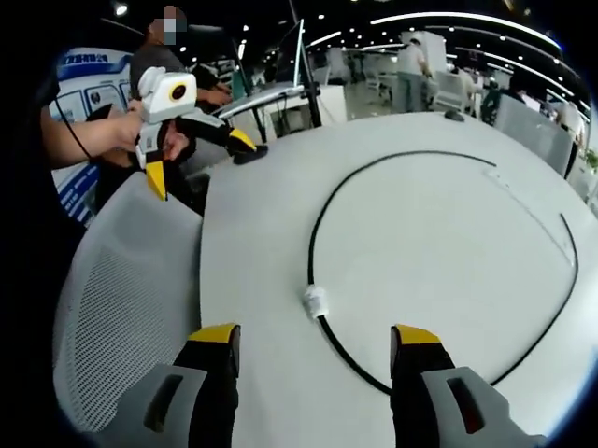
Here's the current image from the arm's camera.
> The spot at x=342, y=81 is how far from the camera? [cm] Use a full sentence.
Along the camera's viewing axis, the spot at x=342, y=81 is 409.4 cm out.
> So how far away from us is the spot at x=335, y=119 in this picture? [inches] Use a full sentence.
The distance between the lens and the spot at x=335, y=119 is 68.4 in.
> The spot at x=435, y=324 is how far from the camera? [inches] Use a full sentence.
From the lens, the spot at x=435, y=324 is about 5.8 in away.
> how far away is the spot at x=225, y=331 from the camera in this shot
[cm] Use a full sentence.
Measured from the camera, the spot at x=225, y=331 is 8.9 cm away.
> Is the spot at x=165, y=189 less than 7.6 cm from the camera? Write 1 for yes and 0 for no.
0
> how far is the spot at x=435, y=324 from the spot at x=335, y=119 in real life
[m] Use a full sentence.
The straight-line distance between the spot at x=335, y=119 and the spot at x=435, y=324 is 2.006 m.
